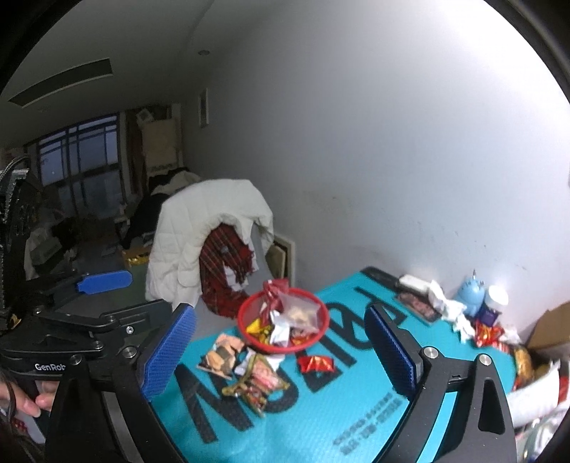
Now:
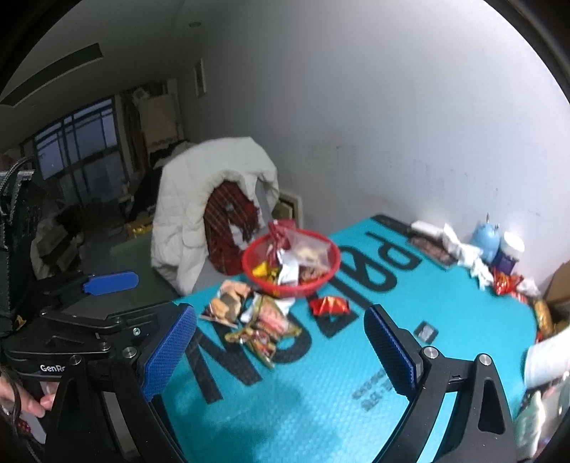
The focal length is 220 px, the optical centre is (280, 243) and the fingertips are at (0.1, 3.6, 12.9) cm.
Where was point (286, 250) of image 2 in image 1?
[279, 313]
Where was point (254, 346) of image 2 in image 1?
[247, 398]
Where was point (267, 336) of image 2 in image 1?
[259, 391]
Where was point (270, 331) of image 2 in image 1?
[262, 387]
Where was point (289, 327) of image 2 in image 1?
[279, 382]
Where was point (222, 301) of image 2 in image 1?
[217, 354]
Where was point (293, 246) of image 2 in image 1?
[285, 309]
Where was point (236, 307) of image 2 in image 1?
[231, 361]
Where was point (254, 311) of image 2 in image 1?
[248, 367]
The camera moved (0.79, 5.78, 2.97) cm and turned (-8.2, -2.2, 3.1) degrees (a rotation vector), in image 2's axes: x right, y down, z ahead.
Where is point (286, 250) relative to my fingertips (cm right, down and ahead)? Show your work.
Same point in image 1: (279, 313)
Lens distortion: small
Corrected for the turn = (279, 313) rotated by (8.2, 2.2, -3.1) degrees = (290, 279)
Disparity in y = 279 - 250 = 29 px
Pixels from centre = 279 - 243 = 36 px
Depth = (focal length · move down - pixels from centre · move ahead) / disparity = (220 · 5.78 - 36 · 2.97) / 29 = (1271.6 - 106.92) / 29 = 1164.68 / 29 = 40.2 cm
Right of the camera = (x - centre x) · depth / focal length = (286 - 280) · 40.2 / 220 = 1.1 cm
Down from the camera = (y - centre y) · depth / focal length = (250 - 243) · 40.2 / 220 = 1.3 cm
From the fingertips = (right, down, depth) - fingertips = (1.1, 1.3, 40.2) - (0.1, 3.6, 12.9) = (1.0, -2.3, 27.3) cm
Between the fingers? no
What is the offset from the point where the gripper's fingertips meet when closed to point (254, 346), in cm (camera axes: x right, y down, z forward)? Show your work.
Same point in image 1: (247, 398)
Lens distortion: too large to triangulate
Estimated depth ≈ 27.4 cm
Right of the camera ≈ -3.6 cm
Down from the camera ≈ 13.9 cm
From the fingertips = (right, down, depth) - fingertips = (-3.6, 13.9, 27.4) - (0.1, 3.6, 12.9) = (-3.7, 10.3, 14.5) cm
Between the fingers? no
